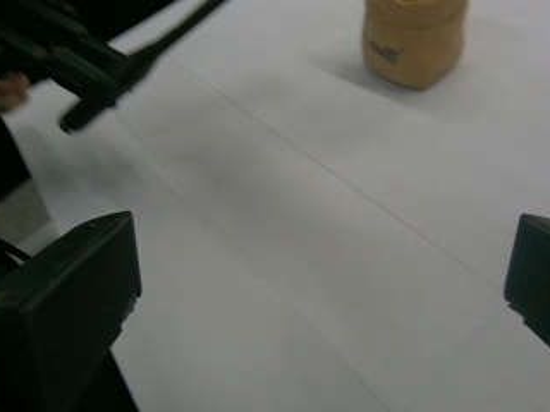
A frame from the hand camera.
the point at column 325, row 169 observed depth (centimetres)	29.3
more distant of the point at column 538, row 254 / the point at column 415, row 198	point at column 415, row 198
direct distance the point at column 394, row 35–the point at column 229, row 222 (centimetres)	19.2
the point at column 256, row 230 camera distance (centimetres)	27.7
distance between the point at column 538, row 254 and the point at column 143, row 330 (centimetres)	23.9
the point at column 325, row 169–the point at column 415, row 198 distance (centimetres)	7.2
